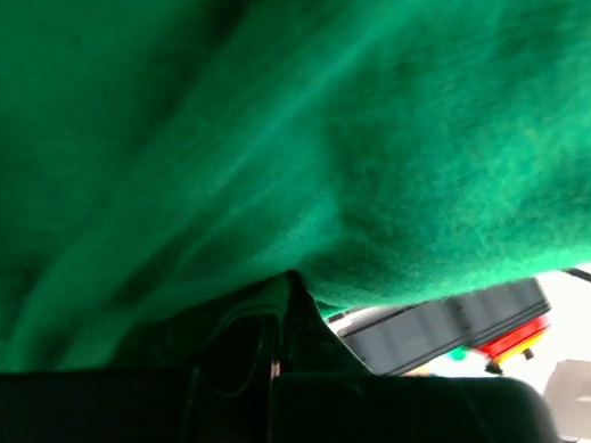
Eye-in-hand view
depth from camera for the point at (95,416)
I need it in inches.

It's roughly 1.2 inches from the lens.

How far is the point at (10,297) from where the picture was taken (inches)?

Roughly 4.2 inches from the viewpoint.

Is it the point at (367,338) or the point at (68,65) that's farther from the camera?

I think the point at (367,338).

